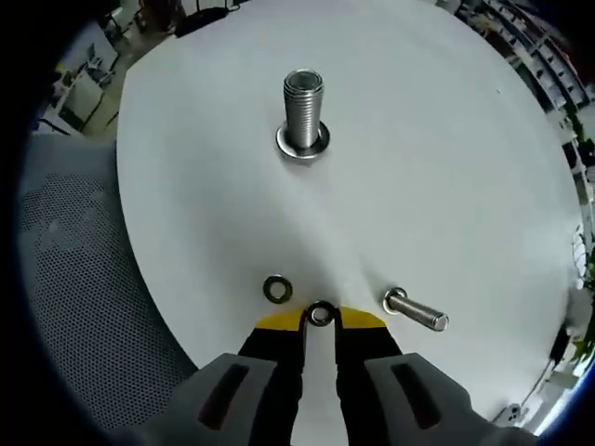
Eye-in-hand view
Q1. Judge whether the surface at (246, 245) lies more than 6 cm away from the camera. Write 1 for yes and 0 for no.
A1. 1

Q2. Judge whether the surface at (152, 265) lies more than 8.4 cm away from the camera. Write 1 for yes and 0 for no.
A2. 1

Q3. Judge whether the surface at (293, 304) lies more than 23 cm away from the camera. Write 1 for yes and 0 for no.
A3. 0

